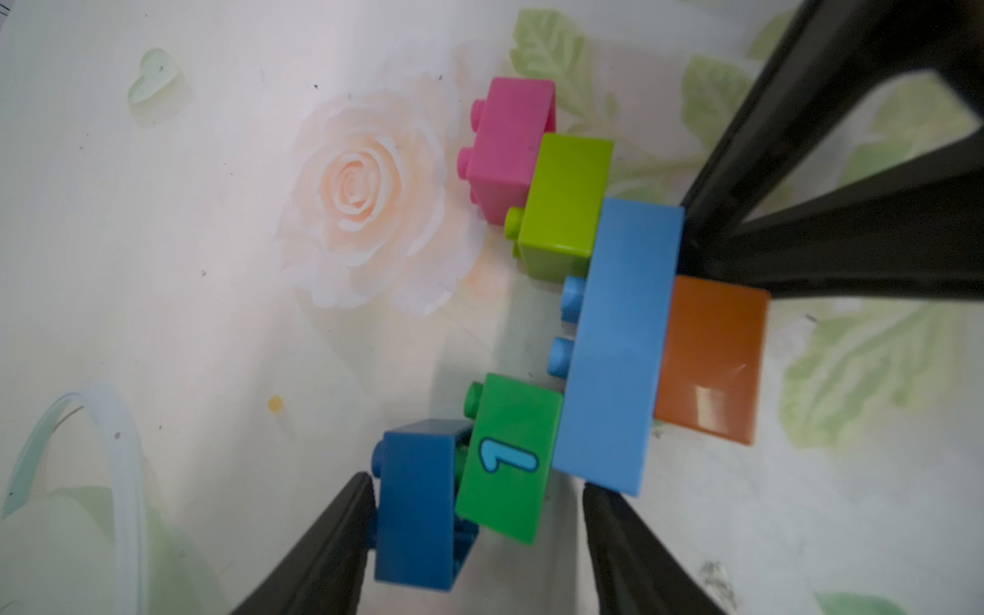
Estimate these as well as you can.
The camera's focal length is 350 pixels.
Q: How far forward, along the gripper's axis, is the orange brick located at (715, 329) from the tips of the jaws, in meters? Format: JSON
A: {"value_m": 0.005}
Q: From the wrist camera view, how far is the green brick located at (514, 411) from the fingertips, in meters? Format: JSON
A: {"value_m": 0.028}
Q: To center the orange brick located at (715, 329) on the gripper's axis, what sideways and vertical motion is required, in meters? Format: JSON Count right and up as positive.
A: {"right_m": 0.053, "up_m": 0.046}
